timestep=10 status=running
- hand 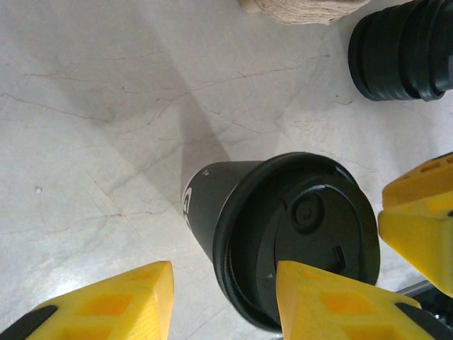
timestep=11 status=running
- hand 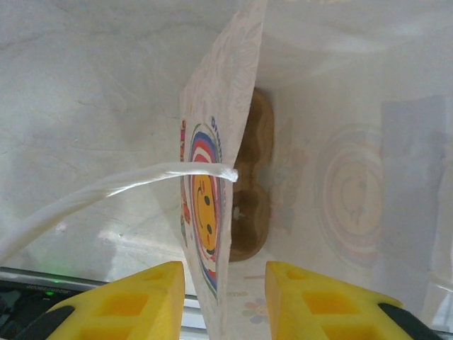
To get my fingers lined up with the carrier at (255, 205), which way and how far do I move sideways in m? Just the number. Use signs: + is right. 0.041
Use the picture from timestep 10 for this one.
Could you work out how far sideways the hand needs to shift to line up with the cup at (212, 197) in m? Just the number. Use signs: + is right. -0.006
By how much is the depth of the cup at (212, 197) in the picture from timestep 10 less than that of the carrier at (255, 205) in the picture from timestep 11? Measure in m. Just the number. 0.209
